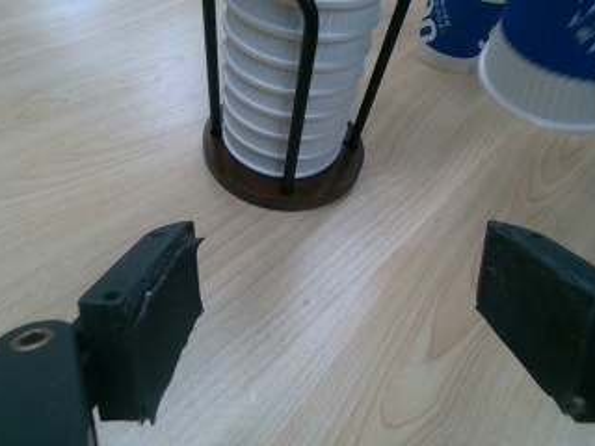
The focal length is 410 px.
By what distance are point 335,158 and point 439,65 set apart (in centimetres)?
19.0

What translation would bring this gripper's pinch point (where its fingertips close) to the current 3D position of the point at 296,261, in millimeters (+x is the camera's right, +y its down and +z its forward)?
(-10, 14, 113)

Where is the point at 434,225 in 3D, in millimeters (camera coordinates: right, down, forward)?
(87, 2, 258)

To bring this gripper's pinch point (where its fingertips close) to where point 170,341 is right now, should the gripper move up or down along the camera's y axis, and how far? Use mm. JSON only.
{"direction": "down", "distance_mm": 17}

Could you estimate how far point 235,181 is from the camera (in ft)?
0.793

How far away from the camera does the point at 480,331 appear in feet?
0.708

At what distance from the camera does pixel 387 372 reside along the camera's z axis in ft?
0.640

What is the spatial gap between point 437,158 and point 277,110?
146 millimetres

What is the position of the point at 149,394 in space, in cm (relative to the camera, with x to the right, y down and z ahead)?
(-2.7, 3.1, 7.3)

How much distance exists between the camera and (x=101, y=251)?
0.691 ft

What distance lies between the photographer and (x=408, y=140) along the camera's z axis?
0.307 m

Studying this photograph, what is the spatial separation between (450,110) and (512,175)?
78mm

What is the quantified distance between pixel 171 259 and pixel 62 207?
0.174 m

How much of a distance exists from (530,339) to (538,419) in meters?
0.155

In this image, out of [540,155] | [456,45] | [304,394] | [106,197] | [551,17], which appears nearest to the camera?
[551,17]

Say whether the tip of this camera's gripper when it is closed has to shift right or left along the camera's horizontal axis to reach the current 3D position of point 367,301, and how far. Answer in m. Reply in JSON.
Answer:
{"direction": "right", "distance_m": 0.028}

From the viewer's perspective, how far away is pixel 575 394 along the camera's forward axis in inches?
2.57

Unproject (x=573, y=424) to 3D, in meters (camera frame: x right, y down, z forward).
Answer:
(0.133, 0.097, 0.193)

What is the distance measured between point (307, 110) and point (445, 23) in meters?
0.222

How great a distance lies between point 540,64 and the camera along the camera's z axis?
0.156 metres

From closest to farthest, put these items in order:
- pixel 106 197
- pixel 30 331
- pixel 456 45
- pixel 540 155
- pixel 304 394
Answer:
pixel 30 331 → pixel 304 394 → pixel 106 197 → pixel 540 155 → pixel 456 45

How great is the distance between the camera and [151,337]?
0.243ft

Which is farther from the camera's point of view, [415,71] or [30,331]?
[415,71]

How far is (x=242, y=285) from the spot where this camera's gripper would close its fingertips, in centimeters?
10.9

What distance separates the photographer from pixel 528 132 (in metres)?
0.338

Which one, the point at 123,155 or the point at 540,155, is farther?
the point at 540,155

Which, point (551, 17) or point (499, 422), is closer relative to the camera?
point (551, 17)
